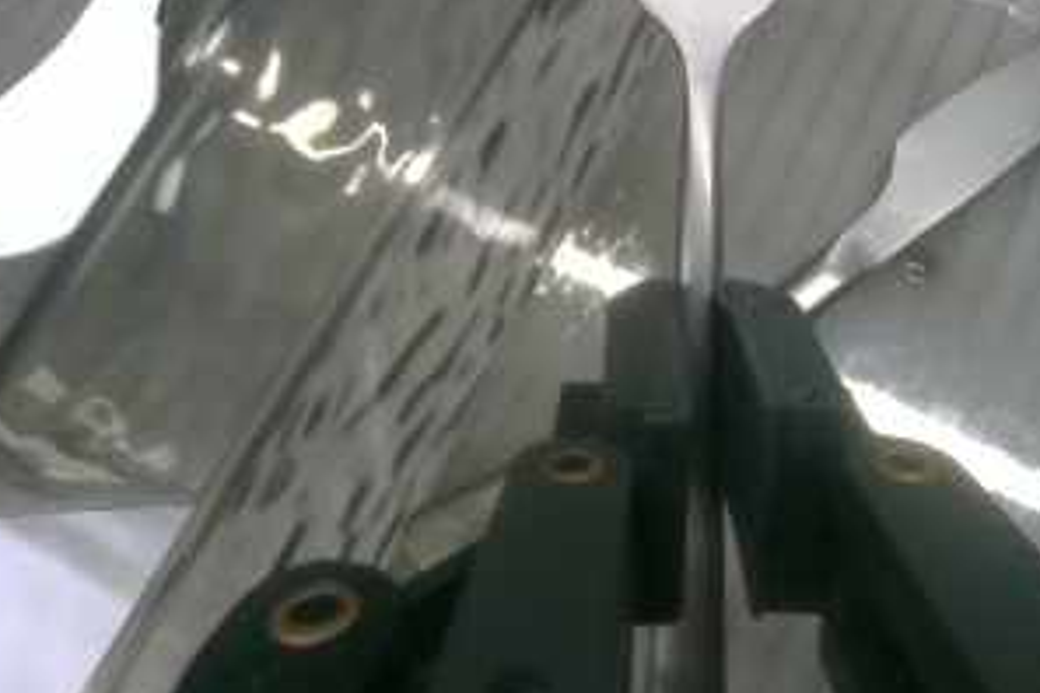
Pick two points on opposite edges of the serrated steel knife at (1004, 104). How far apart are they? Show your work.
Real size ≈ 2.0 cm
Edges: (984, 77), (1037, 146)
Size in the image = √((1037 − 984)² + (146 − 77)²) = 87 px
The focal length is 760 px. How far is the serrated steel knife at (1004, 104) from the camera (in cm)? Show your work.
Depth = focal length × real size ÷ size in the image = 760 × 2.0 ÷ 87 = 17.5 cm
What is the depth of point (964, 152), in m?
0.170
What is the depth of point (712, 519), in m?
0.088
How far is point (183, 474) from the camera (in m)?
0.143
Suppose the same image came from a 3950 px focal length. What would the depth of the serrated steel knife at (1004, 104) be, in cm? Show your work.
Depth = focal length × real size ÷ size in the image = 3950 × 2.0 ÷ 87 = 90.8 cm
